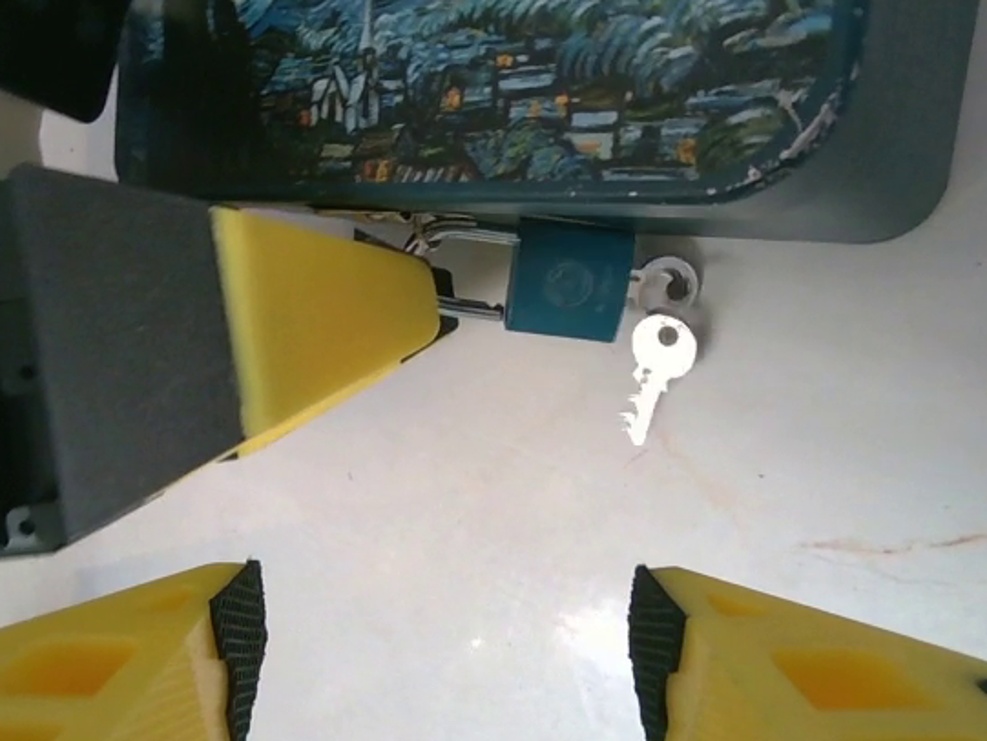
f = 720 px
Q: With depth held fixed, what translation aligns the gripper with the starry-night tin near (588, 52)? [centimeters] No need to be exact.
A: Right by 2 centimeters, up by 6 centimeters.
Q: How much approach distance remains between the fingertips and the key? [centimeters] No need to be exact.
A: 7 centimeters.
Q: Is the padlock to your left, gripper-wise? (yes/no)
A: No.
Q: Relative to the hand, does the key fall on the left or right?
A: Right.
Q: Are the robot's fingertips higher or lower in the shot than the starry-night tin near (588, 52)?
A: Lower.
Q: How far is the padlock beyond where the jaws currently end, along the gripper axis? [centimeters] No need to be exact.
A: 6 centimeters.
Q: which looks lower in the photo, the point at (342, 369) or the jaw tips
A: The jaw tips.
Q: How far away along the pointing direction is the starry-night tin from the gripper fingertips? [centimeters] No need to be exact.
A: 3 centimeters.
